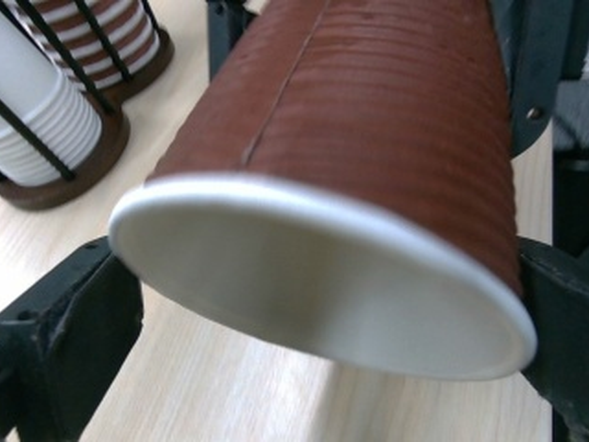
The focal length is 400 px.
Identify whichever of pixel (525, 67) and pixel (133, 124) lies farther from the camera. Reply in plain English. Of the pair pixel (525, 67) and pixel (133, 124), the one farther out is pixel (133, 124).
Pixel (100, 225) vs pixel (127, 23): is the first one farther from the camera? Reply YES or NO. NO.
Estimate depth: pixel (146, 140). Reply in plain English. Pixel (146, 140) is at a depth of 28.7 centimeters.
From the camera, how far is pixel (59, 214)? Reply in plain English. Pixel (59, 214) lies at roughly 26.5 centimeters from the camera.
